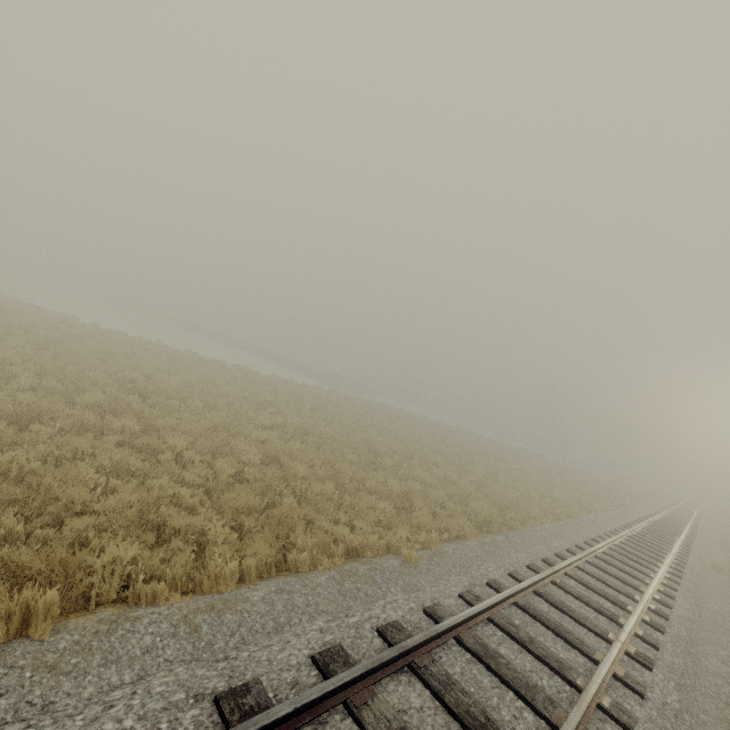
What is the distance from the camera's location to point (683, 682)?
20.1 feet

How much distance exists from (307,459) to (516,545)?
21.5ft

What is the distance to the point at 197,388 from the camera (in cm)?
1648

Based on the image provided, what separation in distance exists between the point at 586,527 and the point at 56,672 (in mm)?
17746

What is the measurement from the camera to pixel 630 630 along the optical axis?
6.65 metres

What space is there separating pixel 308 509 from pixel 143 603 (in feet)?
12.7

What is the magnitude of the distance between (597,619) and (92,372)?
1584cm

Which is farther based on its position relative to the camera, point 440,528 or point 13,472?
point 440,528

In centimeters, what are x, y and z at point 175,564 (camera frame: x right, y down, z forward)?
(-277, 291, 533)

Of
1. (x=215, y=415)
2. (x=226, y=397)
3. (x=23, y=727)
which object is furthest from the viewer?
(x=226, y=397)

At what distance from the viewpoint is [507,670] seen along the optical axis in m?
4.73

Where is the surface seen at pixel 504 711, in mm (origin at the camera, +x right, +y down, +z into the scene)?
(1588, 3935, 4148)

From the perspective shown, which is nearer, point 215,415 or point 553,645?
point 553,645

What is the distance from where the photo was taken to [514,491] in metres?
17.9

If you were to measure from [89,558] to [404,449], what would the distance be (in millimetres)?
16128

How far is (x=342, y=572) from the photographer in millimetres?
6023

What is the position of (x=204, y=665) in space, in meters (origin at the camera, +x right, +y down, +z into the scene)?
(-1.55, 2.90, 3.53)

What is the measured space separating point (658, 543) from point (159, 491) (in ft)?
67.8

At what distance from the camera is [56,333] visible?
56.1 ft

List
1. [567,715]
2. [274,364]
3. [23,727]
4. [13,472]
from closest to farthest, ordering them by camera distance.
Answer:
[23,727]
[567,715]
[13,472]
[274,364]

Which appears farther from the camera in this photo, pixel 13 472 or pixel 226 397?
pixel 226 397
